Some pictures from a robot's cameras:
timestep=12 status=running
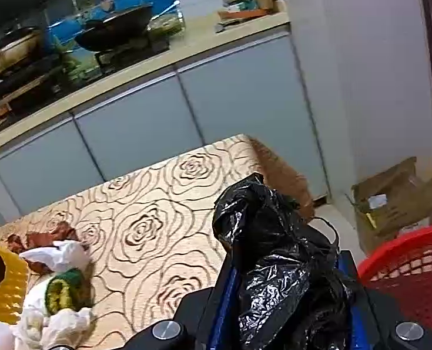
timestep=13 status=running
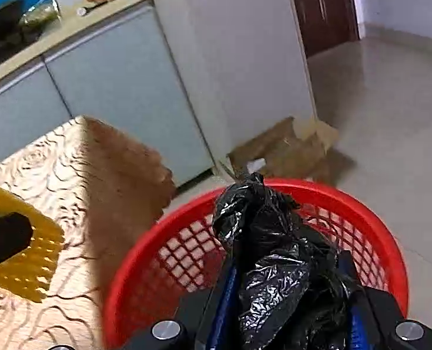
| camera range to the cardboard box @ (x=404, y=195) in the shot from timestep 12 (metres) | 0.96 |
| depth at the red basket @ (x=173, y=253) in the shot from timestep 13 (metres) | 0.30 |
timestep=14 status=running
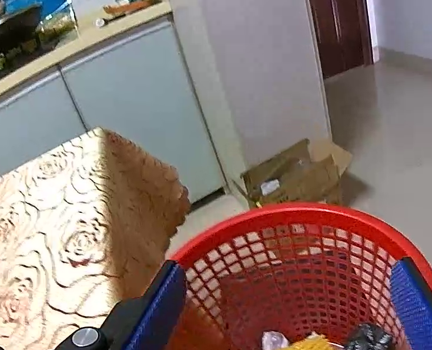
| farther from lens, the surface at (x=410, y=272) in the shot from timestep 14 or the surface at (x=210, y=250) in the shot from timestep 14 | surface at (x=210, y=250) in the shot from timestep 14 |
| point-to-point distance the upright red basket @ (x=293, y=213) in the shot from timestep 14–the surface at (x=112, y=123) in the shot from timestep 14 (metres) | 0.96 |
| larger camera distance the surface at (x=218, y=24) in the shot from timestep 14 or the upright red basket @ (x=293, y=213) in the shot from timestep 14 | surface at (x=218, y=24) in the shot from timestep 14 |
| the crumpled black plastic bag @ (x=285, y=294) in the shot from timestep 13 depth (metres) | 0.09 |
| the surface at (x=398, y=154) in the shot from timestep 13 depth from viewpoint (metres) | 1.20 |
